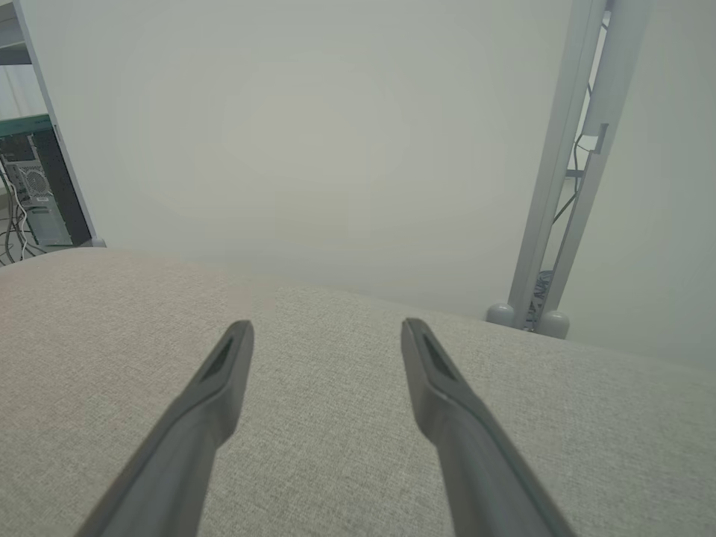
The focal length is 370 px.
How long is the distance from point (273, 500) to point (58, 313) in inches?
11.64

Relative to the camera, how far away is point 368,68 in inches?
21.08

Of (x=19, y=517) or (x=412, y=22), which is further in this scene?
(x=412, y=22)

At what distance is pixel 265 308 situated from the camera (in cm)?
33.1

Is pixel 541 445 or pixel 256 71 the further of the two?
pixel 256 71

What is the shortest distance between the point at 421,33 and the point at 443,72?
56 mm

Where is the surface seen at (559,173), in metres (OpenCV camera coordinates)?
(0.259, -0.122, 0.510)

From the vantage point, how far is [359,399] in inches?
8.81

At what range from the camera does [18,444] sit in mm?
182

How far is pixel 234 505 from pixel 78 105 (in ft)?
3.033

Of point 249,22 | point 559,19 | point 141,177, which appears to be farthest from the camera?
point 141,177

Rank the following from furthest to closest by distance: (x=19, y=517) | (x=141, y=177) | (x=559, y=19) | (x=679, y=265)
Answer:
1. (x=141, y=177)
2. (x=679, y=265)
3. (x=559, y=19)
4. (x=19, y=517)

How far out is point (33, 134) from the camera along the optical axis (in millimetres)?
1201

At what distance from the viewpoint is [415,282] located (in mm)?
637

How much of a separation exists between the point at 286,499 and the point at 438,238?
0.485 m

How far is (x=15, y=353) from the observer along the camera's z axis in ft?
0.844

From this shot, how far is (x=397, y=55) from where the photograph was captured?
1.701 feet

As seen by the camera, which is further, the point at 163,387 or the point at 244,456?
the point at 163,387

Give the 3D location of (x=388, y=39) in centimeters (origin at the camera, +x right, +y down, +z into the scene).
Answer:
(3.9, -30.2, 51.4)

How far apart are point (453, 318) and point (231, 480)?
0.758 feet

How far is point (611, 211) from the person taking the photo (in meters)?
0.504

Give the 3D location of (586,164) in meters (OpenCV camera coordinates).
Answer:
(0.285, -0.130, 0.496)

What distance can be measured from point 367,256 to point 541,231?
0.865 feet
